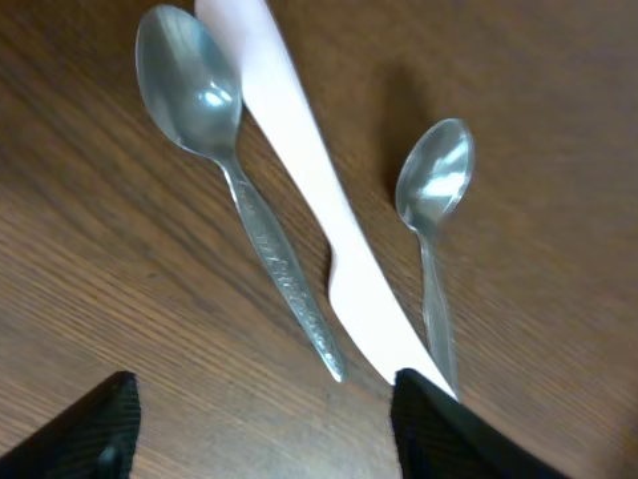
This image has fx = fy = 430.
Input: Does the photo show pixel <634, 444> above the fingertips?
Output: no
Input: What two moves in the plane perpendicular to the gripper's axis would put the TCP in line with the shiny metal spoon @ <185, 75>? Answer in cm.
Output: 2.2 cm left and 6.1 cm up
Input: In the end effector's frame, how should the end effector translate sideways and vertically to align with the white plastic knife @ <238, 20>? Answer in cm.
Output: 0.8 cm left and 7.5 cm up
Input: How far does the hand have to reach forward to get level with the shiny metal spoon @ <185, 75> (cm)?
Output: 5.4 cm
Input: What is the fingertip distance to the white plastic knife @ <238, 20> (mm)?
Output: 107 mm
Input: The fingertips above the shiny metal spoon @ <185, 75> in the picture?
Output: no
